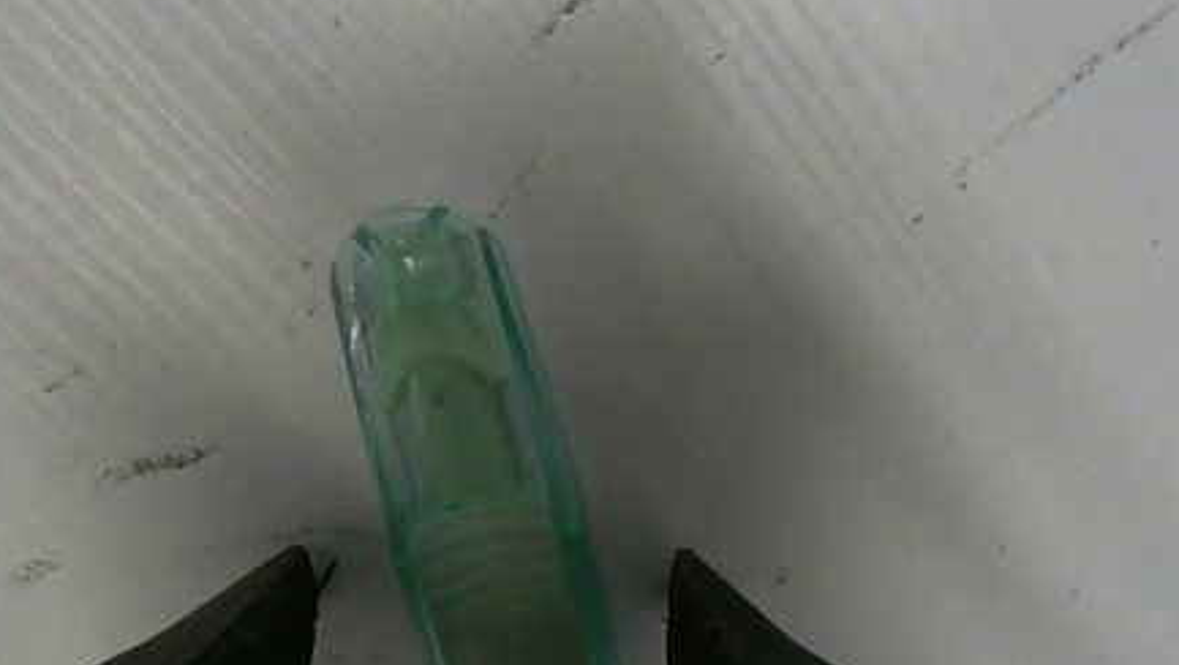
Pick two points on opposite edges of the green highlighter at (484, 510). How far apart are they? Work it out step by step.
Real size ≈ 2.6 cm
Edges: (387, 534), (575, 488)
Size in pixels = √((575 − 387)² + (534 − 488)²) = 194 px
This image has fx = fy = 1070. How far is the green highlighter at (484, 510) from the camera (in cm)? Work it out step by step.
Distance from the camera = focal length × real size ÷ size in pixels = 1070 × 2.6 ÷ 194 = 14.3 cm
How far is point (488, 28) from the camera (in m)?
0.123
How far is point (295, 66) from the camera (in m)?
0.125
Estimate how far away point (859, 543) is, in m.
0.147
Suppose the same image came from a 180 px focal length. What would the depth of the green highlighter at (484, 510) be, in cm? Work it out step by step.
Distance from the camera = focal length × real size ÷ size in pixels = 180 × 2.6 ÷ 194 = 2.4 cm
